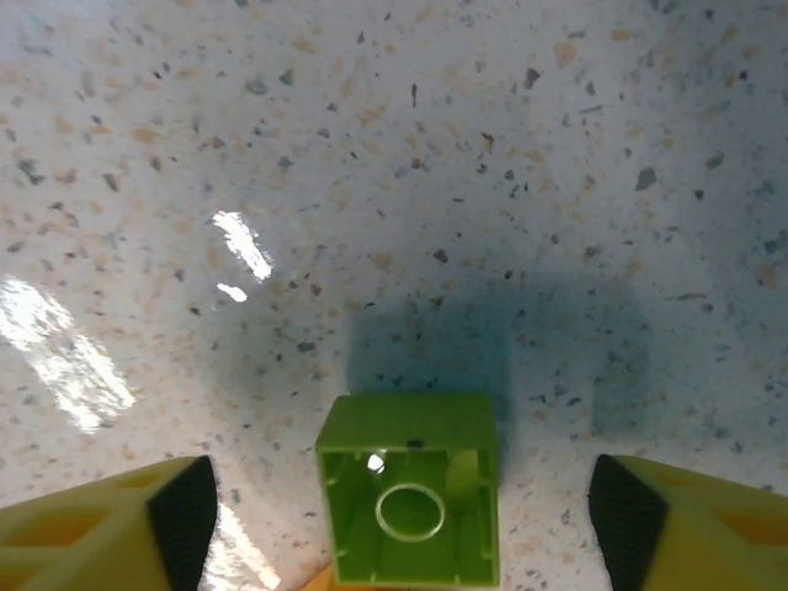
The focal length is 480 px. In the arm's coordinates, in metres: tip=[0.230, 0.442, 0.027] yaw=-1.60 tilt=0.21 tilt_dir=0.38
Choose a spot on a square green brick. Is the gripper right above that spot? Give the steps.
Square green brick: at (406, 462)
Going straight down, the gripper lands at: (402, 479)
Gap right in the image ≈ 0.001 m
Gap up in the image ≈ 0.005 m
Image right, in the arm's axes = (cos(yaw), sin(yaw)) = (cos(-1.60), sin(-1.60)) = (-0.029, -1.000)
Image up, in the arm's axes = (-sin(yaw), cos(yaw)) = (1.000, -0.029)
Move = gap right × image right + gap up × image up = 0.001 × (-0.029, -1.000) + 0.005 × (1.000, -0.029) = (0.005, -0.001) m
Goal = tip + move = (0.230, 0.442) + (0.005, -0.001) = (0.235, 0.441) m
Length of the move = √(0.005² + (-0.001)²) = 0.005 m
Lined up (within 0.02 m)? 0.005 < 0.02, so yes
